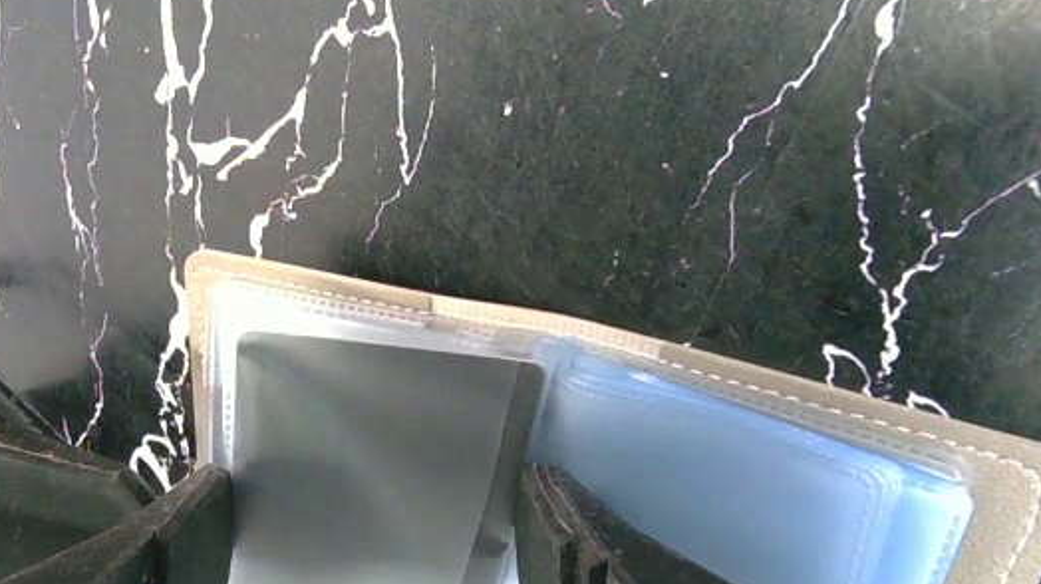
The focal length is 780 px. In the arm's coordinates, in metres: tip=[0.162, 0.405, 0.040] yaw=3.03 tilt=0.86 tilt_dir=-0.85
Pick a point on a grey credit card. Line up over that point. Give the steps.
Grey credit card: at (374, 453)
Going straight down, the gripper lands at: (380, 478)
Error right in the image ≈ 0.002 m
Error up in the image ≈ 0.007 m
Image right, in the arm's axes = (cos(yaw), sin(yaw)) = (cos(3.03), sin(3.03)) = (-0.994, 0.111)
Image up, in the arm's axes = (-sin(yaw), cos(yaw)) = (-0.111, -0.994)
Move = error right · image right + error up · image up = 0.002 · (-0.994, 0.111) + 0.007 · (-0.111, -0.994) = (-0.003, -0.007) m
Target = tip + move = (0.162, 0.405) + (-0.003, -0.007) = (0.159, 0.398) m
Distance to move = √((-0.003)² + (-0.007)²) = 0.008 m
Lined up already (within 0.02 m)? 0.008 < 0.02, so yes
